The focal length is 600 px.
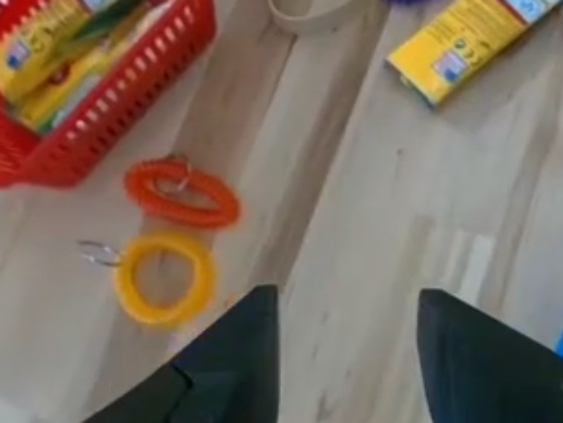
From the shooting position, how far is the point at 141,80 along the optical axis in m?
0.313

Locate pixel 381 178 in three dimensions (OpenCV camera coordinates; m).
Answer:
(0.050, -0.017, 0.302)

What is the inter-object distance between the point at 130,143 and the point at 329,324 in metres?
0.151

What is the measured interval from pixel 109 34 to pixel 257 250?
0.149 meters

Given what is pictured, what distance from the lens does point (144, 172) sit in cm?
31.9

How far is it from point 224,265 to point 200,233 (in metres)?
0.022

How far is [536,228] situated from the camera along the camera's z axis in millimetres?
279

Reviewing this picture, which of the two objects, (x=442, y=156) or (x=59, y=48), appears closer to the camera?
(x=442, y=156)

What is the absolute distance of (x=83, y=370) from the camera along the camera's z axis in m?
0.307

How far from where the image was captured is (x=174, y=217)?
0.311m

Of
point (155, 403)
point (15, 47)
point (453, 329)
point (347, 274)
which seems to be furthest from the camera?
point (15, 47)

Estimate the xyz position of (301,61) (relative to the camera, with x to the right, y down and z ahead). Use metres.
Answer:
(0.011, -0.082, 0.329)

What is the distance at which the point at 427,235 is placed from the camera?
289 mm

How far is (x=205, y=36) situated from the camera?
0.334 metres

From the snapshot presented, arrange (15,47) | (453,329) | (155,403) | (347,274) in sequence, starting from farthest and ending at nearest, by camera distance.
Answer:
1. (15,47)
2. (347,274)
3. (453,329)
4. (155,403)

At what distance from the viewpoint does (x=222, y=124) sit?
1.077ft

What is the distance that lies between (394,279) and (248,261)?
0.241ft

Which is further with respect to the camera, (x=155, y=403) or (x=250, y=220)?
(x=250, y=220)

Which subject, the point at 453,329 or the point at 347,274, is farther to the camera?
the point at 347,274

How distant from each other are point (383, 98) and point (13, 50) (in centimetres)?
19.6

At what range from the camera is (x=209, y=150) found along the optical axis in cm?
32.6

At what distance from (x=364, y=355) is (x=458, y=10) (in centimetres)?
17.8

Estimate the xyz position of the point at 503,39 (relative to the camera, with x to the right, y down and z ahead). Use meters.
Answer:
(0.109, -0.085, 0.293)
